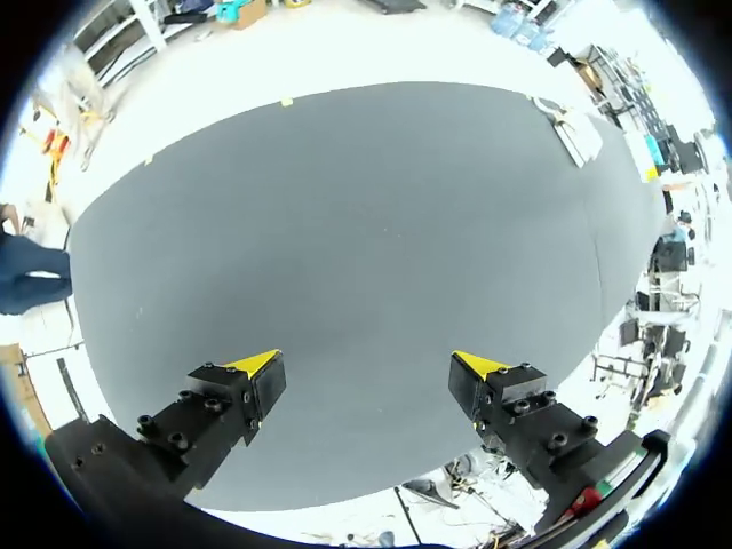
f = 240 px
Of point (518, 241) and point (215, 246), the camera is closer to point (215, 246).
By my estimate, point (499, 358) is 340 millimetres from the camera.
Between point (253, 262) and point (487, 332), the one that lies farther from the camera is point (487, 332).
The depth of point (320, 427) is 292 millimetres.
distance from point (487, 332) to point (316, 121) is roughly 417 millimetres
The camera is separated from point (316, 121) by 309 millimetres.
